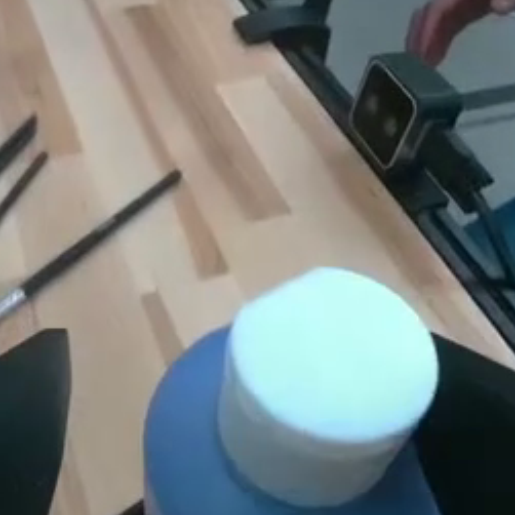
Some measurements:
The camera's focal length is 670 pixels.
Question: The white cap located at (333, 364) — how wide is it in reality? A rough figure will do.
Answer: 28 mm

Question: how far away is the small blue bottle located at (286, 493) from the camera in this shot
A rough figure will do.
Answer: 101 mm

